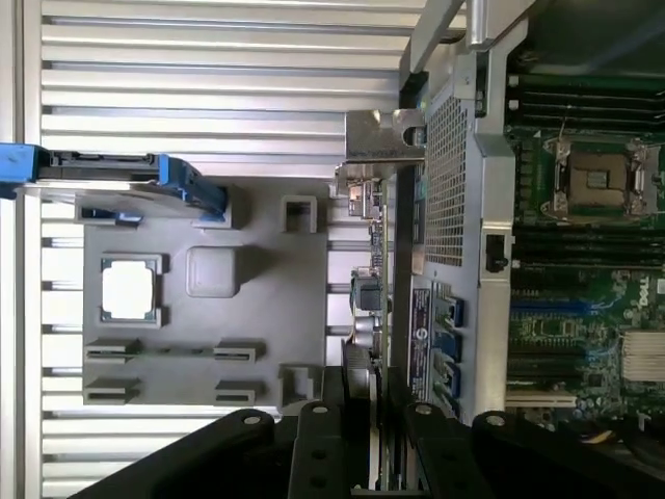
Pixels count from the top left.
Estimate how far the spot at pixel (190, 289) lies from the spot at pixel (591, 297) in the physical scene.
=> ~0.342 m.
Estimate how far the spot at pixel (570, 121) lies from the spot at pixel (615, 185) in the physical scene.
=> ~0.070 m.
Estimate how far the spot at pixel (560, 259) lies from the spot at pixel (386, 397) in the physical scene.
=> ~0.302 m.
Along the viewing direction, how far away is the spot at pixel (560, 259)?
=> ~0.361 m.
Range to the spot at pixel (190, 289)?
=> ~0.231 m.
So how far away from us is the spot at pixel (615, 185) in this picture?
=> ~0.362 m.
